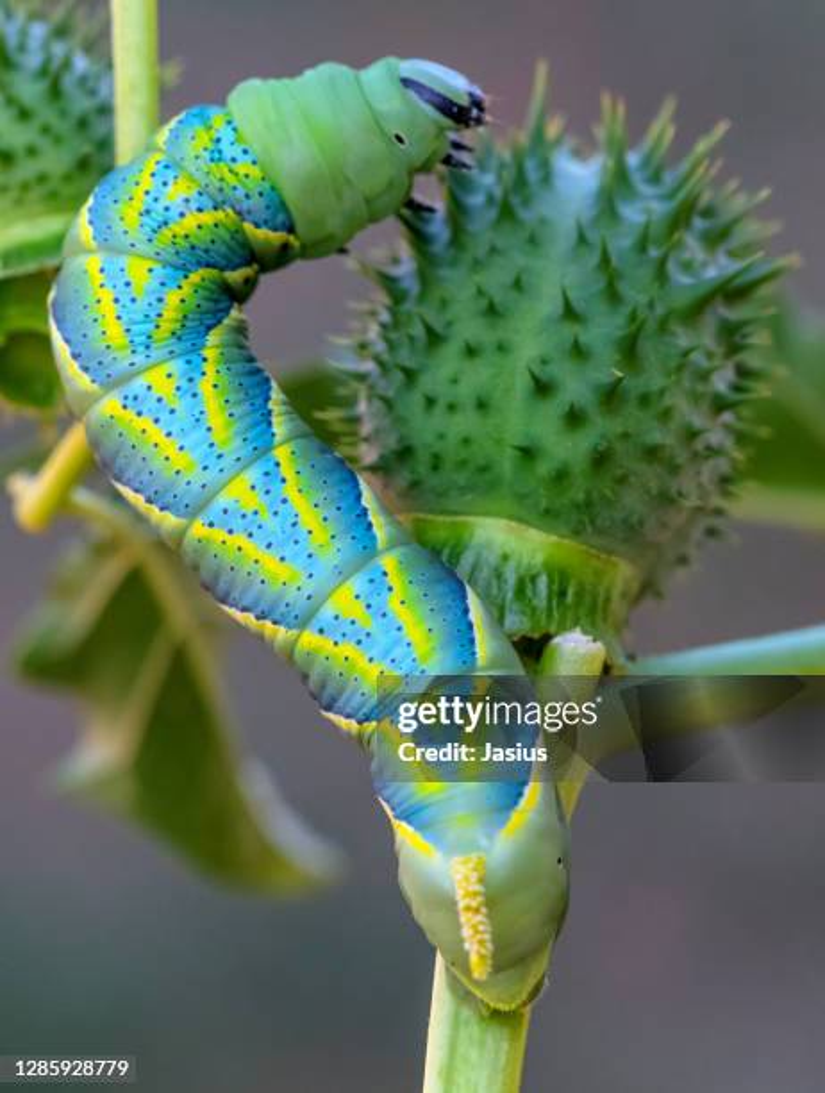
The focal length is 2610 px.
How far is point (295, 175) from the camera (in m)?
0.208
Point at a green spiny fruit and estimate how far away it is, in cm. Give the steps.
Location: (568, 370)
Edge pixels: (509, 633), (622, 113)
Size in pixels = √((622 − 509)² + (633 − 113)²) = 532 px
Real size ≈ 4.3 cm
Depth = focal length × real size / size in pixels = 2610 × 4.3 / 532 = 21.1 cm
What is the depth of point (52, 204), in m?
0.226
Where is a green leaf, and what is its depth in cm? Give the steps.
Location: (159, 715)
Edge pixels: (70, 554), (270, 893)
Size in pixels = √((270 − 70)² + (893 − 554)²) = 394 px
Real size ≈ 4.4 cm
Depth = focal length × real size / size in pixels = 2610 × 4.4 / 394 = 29.1 cm
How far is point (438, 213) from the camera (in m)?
0.216
